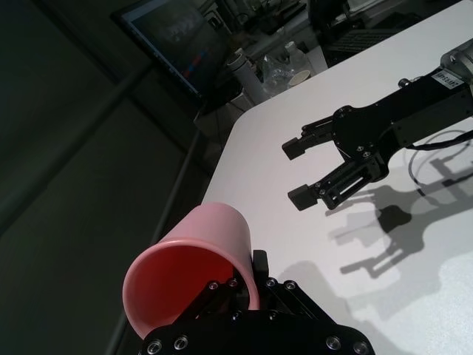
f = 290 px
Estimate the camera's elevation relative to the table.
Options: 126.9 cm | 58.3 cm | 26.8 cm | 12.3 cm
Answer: 26.8 cm
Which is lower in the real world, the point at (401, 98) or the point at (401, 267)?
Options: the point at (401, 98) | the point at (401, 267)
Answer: the point at (401, 267)
